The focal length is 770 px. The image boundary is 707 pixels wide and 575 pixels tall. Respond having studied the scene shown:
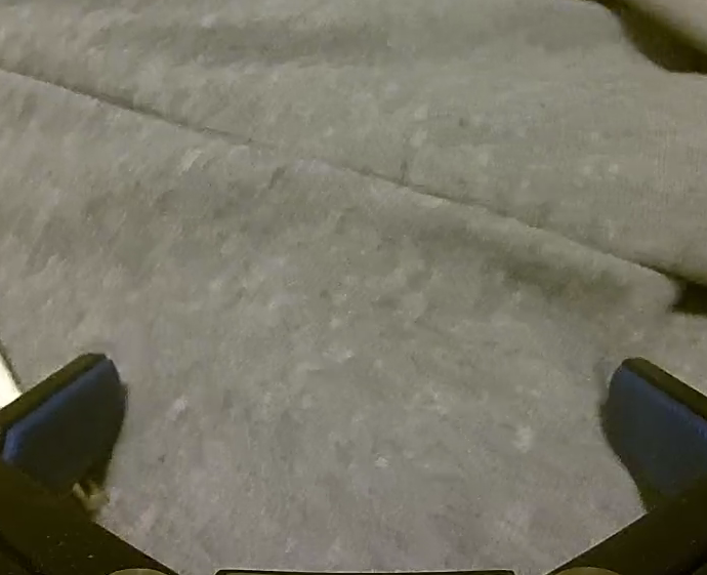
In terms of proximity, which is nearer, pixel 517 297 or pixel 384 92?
pixel 517 297

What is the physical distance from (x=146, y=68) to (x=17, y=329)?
86mm

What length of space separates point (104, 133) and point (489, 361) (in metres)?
0.107

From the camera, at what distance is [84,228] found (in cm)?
16.7

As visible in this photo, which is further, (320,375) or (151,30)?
(151,30)

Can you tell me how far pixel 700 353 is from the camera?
166mm

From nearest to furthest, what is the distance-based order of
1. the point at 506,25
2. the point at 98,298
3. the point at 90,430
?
the point at 90,430 → the point at 98,298 → the point at 506,25

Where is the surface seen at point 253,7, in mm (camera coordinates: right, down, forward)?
(-32, -87, 232)

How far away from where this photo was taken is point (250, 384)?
147mm

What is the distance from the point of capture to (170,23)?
8.47 inches

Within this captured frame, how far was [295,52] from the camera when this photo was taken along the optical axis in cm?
21.9

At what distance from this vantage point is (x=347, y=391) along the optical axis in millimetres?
147

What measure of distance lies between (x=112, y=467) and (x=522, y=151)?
119 mm

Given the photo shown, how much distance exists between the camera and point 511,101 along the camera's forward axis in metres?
0.209

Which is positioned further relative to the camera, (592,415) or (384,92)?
(384,92)

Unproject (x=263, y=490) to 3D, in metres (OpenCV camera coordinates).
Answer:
(-0.016, 0.036, 0.134)

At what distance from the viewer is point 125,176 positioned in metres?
0.174

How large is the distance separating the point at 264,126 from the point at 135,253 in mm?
48

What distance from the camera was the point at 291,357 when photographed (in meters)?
0.151

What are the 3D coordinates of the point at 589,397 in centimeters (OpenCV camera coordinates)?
(4.7, 2.3, 15.1)

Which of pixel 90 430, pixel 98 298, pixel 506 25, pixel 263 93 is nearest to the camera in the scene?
pixel 90 430

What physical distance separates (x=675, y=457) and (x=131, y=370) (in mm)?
100

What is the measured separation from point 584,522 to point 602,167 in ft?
0.284
